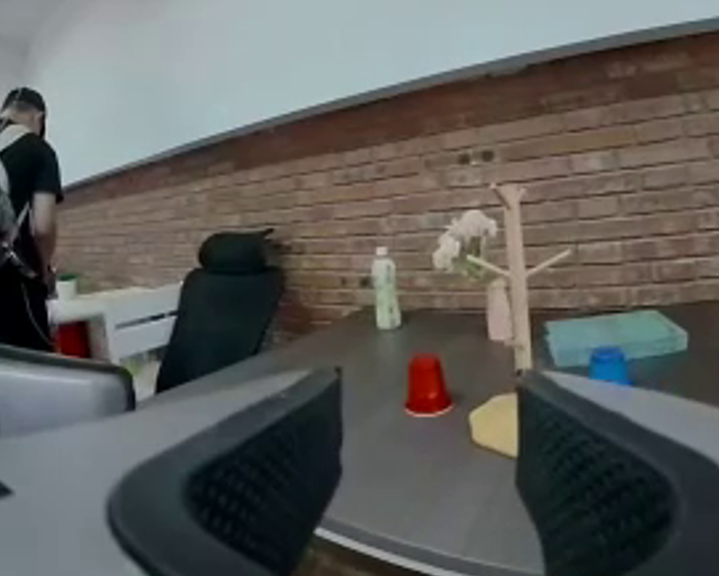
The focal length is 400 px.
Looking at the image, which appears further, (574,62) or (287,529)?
(574,62)

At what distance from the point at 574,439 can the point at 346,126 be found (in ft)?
4.365

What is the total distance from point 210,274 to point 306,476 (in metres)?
1.542

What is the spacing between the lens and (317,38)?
1116mm

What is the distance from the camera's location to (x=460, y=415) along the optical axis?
23.94 inches

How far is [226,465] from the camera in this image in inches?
3.19

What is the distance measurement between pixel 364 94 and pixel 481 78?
0.350m

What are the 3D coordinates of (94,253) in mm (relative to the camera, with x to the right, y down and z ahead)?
(-1939, -161, 2746)

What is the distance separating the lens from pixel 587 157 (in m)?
0.875

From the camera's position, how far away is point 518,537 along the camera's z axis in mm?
358

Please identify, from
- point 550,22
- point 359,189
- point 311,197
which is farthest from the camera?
point 311,197

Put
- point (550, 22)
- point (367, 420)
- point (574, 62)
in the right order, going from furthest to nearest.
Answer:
point (574, 62) → point (550, 22) → point (367, 420)

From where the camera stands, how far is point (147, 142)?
1.815 metres

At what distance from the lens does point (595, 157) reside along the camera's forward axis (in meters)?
0.862

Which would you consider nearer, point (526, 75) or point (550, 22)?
point (550, 22)

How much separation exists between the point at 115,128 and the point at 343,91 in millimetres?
1671

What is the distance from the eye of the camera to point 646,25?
0.605 metres

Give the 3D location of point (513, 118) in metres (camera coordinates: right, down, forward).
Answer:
(0.418, -0.451, 0.959)

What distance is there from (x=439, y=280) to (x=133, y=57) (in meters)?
2.011

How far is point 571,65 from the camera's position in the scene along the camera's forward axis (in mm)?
830

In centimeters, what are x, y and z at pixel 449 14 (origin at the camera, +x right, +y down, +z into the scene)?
(22.4, -70.7, 85.7)

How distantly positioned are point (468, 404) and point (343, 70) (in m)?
0.979

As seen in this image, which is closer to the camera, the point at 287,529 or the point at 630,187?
the point at 287,529
